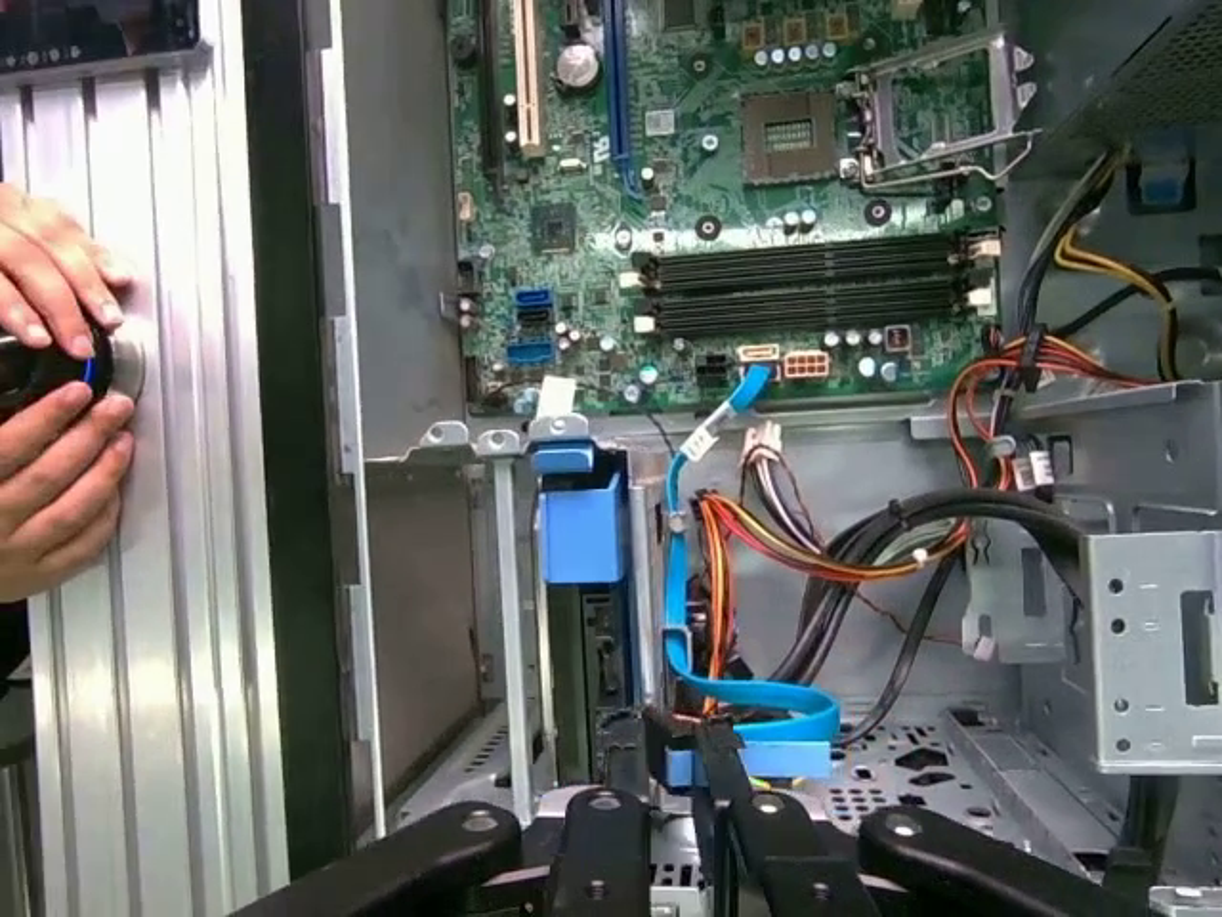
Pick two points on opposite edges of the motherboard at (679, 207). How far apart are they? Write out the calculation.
Physical size ≈ 24.6 cm
Edge pixels: (457, 207), (999, 207)
Apparent size = 999 - 457 = 542 px
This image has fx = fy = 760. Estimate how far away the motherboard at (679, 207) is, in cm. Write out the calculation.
Depth = focal length * physical size / apparent size = 760 * 24.6 / 542 = 34.5 cm
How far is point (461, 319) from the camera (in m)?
0.36
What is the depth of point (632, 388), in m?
0.35
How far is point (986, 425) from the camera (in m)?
0.33
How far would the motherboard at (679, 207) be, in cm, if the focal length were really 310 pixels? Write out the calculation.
Depth = focal length * physical size / apparent size = 310 * 24.6 / 542 = 14.1 cm
